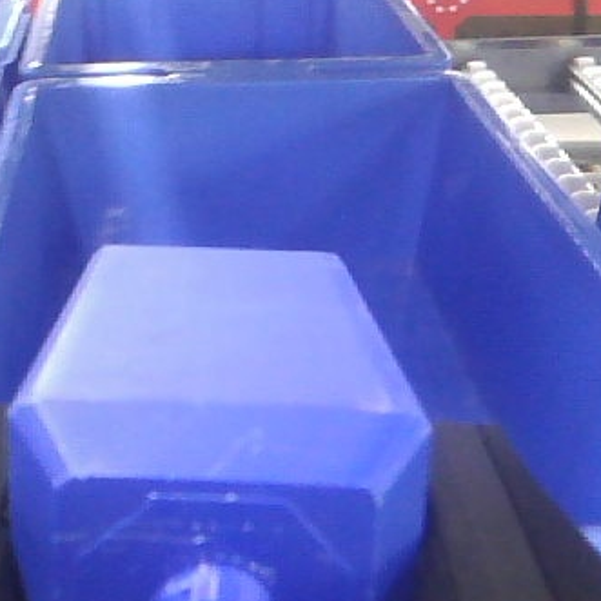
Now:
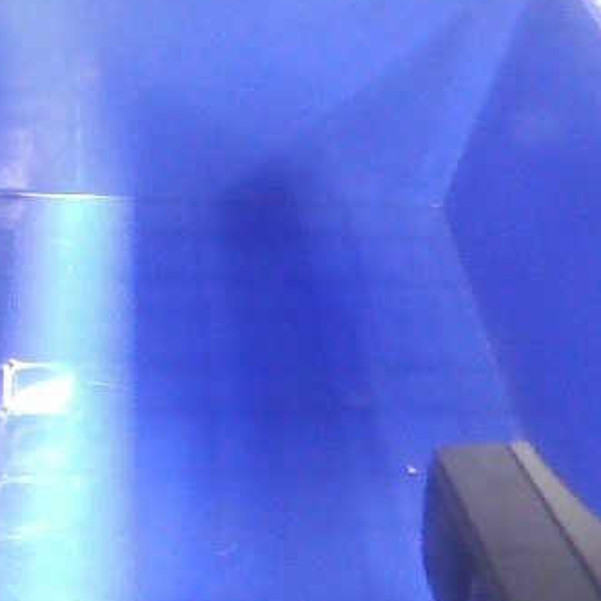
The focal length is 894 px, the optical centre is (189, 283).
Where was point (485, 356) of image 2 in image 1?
[446, 342]
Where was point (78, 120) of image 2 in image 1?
[163, 213]
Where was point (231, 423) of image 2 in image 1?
hidden
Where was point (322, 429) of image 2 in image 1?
hidden
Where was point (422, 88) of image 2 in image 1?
[386, 175]
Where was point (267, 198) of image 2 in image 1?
hidden
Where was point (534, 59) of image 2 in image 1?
[450, 146]
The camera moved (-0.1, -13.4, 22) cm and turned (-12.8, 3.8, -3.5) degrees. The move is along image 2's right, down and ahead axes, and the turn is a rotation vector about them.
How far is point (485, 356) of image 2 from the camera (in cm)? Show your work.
Match in image 1: (446, 342)
Lens distortion: small
Without the rotation = (446, 342) rotated by (12.8, -3.8, 3.5) degrees = (387, 156)
Disparity in y = 156 - 356 = -200 px
Pixels from centre = 156 - 283 = -127 px
Depth = (focal length × move down - pixels from centre × move ahead) / disparity = (894 × (-13.4) - (-127) × 22) / (-200) = (-11979.6 - (-2794)) / (-200) = -9185.6 / (-200) = 45.9 cm
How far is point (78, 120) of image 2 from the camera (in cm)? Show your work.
Match in image 1: (163, 213)
Lens distortion: small
Without the rotation = (163, 213) rotated by (12.8, -3.8, 3.5) degrees = (112, 1)
Disparity in y = 1 - 120 = -119 px
Pixels from centre = 1 - 283 = -282 px
Depth = (focal length × move down - pixels from centre × move ahead) / disparity = (894 × (-13.4) - (-282) × 22) / (-119) = (-11979.6 - (-6204)) / (-119) = -5775.6 / (-119) = 48.5 cm
